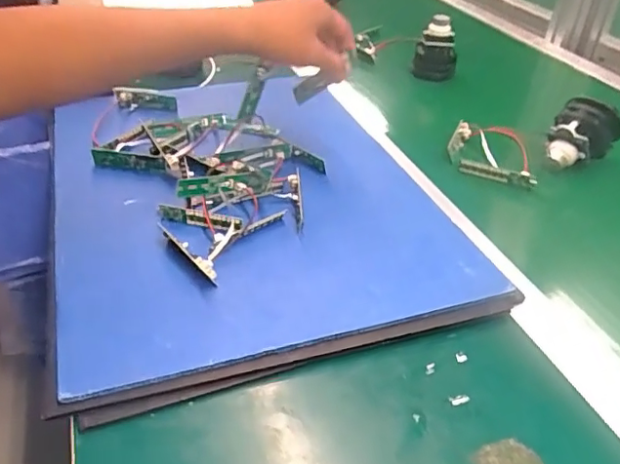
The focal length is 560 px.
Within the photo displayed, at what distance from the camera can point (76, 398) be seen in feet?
1.222

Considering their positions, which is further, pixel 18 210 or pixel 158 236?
pixel 18 210

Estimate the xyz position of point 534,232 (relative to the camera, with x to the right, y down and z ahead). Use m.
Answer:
(0.271, 0.001, 0.690)

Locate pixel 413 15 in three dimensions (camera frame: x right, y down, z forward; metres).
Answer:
(0.230, -0.485, 1.260)

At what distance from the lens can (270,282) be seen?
1.524 ft

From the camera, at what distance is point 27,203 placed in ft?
3.209

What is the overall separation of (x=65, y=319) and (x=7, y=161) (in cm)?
65.4

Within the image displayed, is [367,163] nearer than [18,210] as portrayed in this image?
Yes

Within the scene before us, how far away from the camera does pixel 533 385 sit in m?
0.416

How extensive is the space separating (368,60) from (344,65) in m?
0.356

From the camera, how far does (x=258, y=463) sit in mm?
355

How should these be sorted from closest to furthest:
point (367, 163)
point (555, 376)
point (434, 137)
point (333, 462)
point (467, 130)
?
point (333, 462) → point (555, 376) → point (367, 163) → point (467, 130) → point (434, 137)

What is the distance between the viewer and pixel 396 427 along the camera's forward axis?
385 millimetres

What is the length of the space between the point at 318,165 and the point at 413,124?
379 mm

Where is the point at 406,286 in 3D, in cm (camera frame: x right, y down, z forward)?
(7.9, 4.5, 46.4)

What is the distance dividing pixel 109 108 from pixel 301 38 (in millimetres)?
286

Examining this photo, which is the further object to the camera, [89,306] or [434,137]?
[434,137]

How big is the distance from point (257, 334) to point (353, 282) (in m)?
0.098

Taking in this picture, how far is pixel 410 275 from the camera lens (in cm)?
47.6

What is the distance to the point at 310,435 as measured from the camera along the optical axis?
376 millimetres

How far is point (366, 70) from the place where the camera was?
35.20 inches

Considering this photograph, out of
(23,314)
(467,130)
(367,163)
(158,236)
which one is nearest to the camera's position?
(158,236)

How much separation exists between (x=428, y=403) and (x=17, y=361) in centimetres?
110.1
